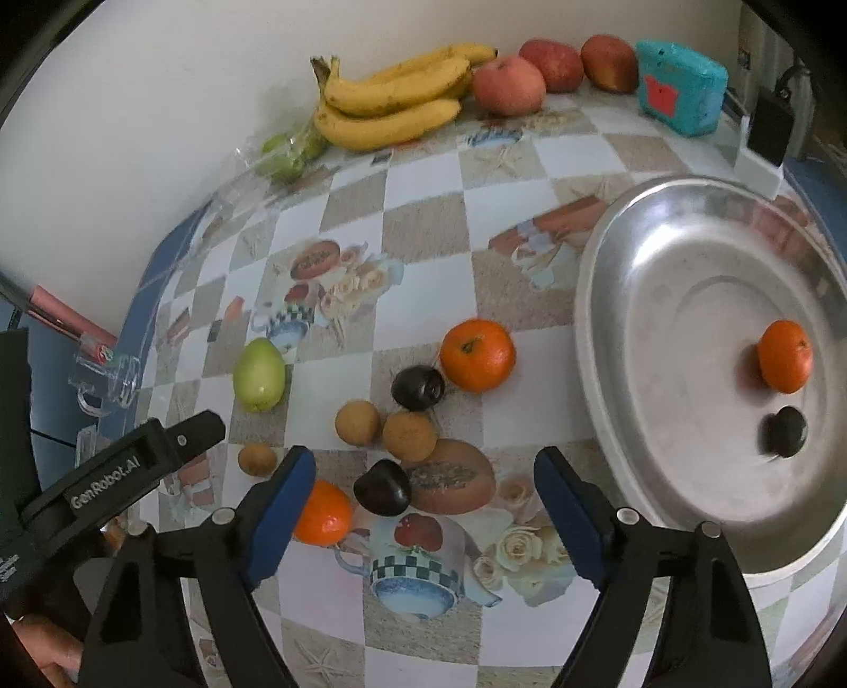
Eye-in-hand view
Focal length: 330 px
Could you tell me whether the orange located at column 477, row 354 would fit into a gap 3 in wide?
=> Yes.
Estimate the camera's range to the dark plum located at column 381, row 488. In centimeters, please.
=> 14.7 cm.
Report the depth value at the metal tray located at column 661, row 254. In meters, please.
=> 0.150 m.
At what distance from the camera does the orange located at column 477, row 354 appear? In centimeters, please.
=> 14.7 cm.
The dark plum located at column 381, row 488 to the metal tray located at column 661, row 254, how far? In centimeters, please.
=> 20.8 cm.
